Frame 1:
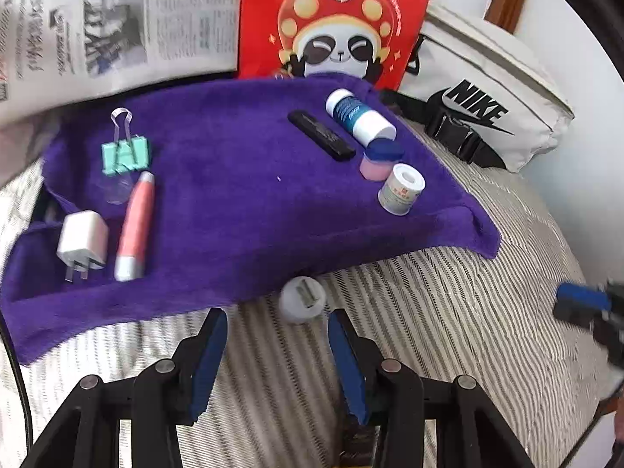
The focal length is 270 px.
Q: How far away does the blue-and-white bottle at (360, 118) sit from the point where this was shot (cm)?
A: 22.1
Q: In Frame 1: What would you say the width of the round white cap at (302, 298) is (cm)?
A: 2.5
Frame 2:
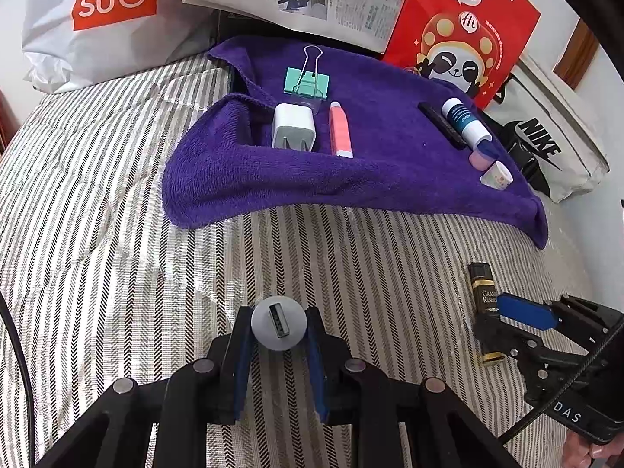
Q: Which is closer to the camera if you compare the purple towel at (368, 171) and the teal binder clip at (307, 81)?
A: purple towel
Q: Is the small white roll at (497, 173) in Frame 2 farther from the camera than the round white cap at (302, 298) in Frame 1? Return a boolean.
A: True
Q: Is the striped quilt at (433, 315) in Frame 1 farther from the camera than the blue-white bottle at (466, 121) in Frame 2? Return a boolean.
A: False
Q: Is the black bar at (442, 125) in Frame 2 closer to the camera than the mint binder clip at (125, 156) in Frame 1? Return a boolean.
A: False
